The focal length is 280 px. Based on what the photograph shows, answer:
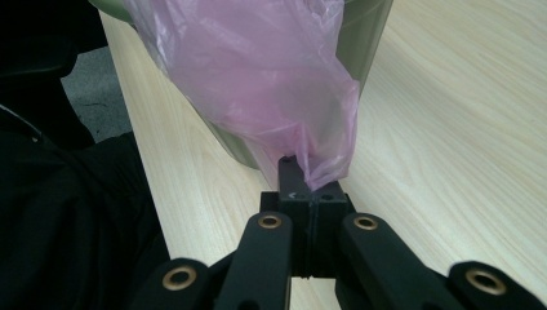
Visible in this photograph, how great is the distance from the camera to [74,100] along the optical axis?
1.348 meters

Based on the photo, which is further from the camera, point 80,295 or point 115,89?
point 115,89

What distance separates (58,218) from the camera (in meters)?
0.335

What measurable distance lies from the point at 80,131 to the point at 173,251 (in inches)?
17.75

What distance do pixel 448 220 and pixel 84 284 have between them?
39.3 centimetres

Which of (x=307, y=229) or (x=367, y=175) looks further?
(x=367, y=175)

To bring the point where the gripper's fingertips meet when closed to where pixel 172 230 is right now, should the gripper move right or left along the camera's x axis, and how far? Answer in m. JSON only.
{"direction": "left", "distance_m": 0.108}

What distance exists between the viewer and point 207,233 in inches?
10.68

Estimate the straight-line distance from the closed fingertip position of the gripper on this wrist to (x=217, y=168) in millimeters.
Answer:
205

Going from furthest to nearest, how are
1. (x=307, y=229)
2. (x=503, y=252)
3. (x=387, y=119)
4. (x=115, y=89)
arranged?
(x=115, y=89)
(x=387, y=119)
(x=503, y=252)
(x=307, y=229)

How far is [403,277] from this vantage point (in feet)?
0.174

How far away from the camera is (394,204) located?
26.5 cm

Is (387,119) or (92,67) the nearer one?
(387,119)

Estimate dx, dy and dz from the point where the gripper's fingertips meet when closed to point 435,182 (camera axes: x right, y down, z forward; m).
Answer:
(0.149, 0.018, 0.158)

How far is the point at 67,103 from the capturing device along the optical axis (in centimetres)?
52.6

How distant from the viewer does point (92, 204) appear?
368 mm

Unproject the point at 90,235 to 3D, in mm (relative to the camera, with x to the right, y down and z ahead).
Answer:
(-225, 99, 345)

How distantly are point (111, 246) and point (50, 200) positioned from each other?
9.4 cm

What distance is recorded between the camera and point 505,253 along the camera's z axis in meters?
0.234

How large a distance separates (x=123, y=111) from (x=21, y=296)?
1.141 meters

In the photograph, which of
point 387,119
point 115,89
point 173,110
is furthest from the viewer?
point 115,89

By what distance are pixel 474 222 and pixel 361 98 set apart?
169 millimetres

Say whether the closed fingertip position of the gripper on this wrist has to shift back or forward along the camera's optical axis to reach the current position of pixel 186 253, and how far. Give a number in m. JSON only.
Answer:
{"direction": "forward", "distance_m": 0.152}

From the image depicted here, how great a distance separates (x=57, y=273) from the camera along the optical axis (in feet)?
1.019

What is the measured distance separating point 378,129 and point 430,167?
64 mm

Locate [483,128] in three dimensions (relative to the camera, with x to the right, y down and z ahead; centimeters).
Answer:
(22.3, -2.9, 29.3)

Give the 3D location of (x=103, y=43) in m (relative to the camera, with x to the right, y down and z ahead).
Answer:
(-0.737, -0.492, 1.214)
